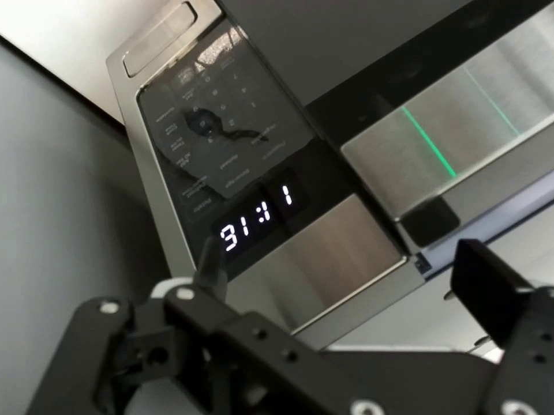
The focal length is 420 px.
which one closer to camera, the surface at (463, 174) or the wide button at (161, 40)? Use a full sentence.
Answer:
In the comparison between the surface at (463, 174) and the wide button at (161, 40), the closer to the camera is the surface at (463, 174).
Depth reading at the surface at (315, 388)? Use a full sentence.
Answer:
The z-distance from the camera to the surface at (315, 388) is 73 mm.
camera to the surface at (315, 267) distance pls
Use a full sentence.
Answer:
The depth of the surface at (315, 267) is 186 mm.
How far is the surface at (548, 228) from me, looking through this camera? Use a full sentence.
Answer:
The distance from the camera to the surface at (548, 228) is 208 mm.
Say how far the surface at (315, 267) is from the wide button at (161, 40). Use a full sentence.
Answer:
The wide button at (161, 40) lies at a distance from the surface at (315, 267) of about 218 mm.
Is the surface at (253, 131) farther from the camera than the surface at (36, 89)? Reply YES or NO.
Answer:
NO
